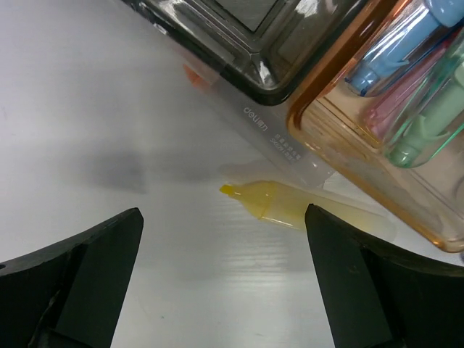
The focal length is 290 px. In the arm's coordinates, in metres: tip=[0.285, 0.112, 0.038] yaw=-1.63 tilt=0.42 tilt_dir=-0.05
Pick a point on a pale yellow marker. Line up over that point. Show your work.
Pale yellow marker: pixel (274, 202)
Spot straight below the gripper: (224, 195)
Gap right in the image ≈ 0.028 m
Gap up in the image ≈ 0.001 m
Image right, in the arm's axes = (cos(yaw), sin(yaw)) = (cos(-1.63), sin(-1.63)) = (-0.059, -0.998)
Image up, in the arm's axes = (-sin(yaw), cos(yaw)) = (0.998, -0.059)
Move = gap right * image right + gap up * image up = 0.028 * (-0.059, -0.998) + 0.001 * (0.998, -0.059) = (-0.001, -0.028) m
New position = tip + move = (0.285, 0.112) + (-0.001, -0.028) = (0.284, 0.084) m
Distance to move = sqrt((-0.001)^2 + (-0.028)^2) = 0.028 m
Lined up before the move (within 0.02 m)? 0.028 >= 0.02, so no
